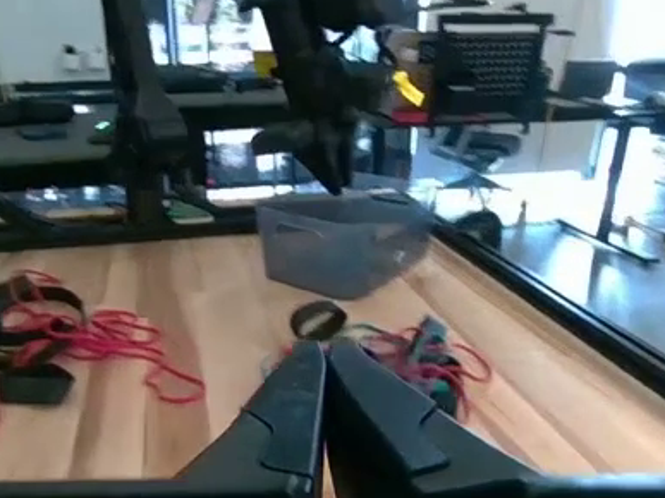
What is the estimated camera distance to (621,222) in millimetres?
3592

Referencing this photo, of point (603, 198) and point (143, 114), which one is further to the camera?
point (603, 198)

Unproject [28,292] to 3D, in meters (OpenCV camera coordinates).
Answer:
(-0.300, 0.043, 0.519)

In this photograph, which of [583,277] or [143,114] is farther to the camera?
[583,277]

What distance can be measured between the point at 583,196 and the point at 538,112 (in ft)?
4.667

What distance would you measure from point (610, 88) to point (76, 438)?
10.447ft

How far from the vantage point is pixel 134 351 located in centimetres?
44.5

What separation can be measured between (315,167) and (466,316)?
8.10 inches

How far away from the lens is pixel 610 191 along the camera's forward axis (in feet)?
10.798

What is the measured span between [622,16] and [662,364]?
163.37 inches

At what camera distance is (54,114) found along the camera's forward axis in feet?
4.054

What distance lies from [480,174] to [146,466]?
340.8 cm

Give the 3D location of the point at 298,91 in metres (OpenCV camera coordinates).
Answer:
(-0.035, -0.151, 0.543)

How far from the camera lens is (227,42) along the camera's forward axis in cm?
326.3

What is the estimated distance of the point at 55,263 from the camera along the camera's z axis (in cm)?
62.3

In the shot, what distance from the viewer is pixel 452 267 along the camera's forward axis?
0.647 metres

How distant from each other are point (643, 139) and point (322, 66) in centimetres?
430.4

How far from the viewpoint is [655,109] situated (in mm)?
3008

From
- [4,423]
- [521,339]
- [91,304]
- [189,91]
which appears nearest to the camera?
[4,423]

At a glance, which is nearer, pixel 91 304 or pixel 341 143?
pixel 91 304

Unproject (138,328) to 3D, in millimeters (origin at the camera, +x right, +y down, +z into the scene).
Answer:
(-174, 71, 480)

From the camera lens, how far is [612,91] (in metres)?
3.055

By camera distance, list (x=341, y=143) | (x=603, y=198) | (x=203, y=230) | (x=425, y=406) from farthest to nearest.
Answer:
(x=603, y=198)
(x=203, y=230)
(x=341, y=143)
(x=425, y=406)
